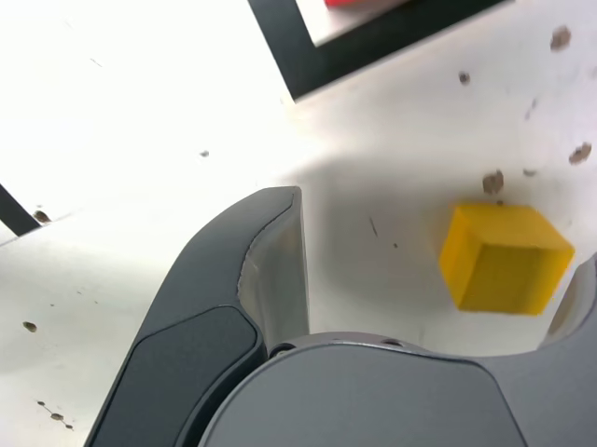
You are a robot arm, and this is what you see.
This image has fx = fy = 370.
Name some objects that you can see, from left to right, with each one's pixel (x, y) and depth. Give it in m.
black square frame: [305, 67], 0.161 m
yellow cube: [506, 259], 0.158 m

